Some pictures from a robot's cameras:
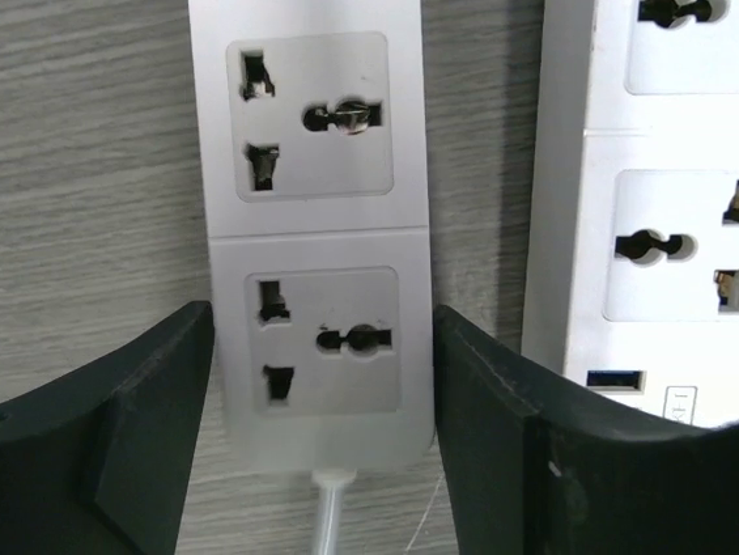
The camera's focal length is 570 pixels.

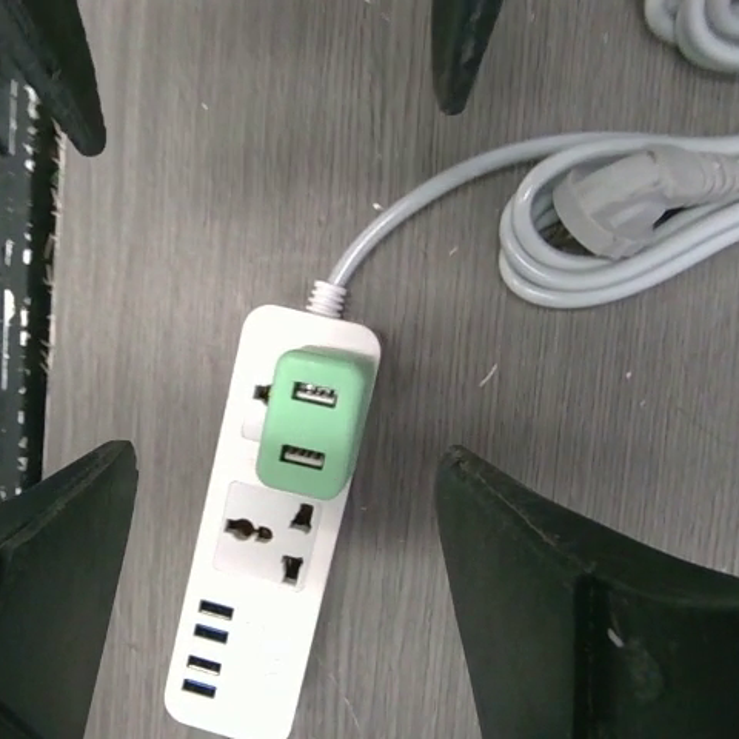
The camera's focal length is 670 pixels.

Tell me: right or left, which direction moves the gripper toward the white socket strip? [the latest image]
left
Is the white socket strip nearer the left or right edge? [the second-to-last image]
right
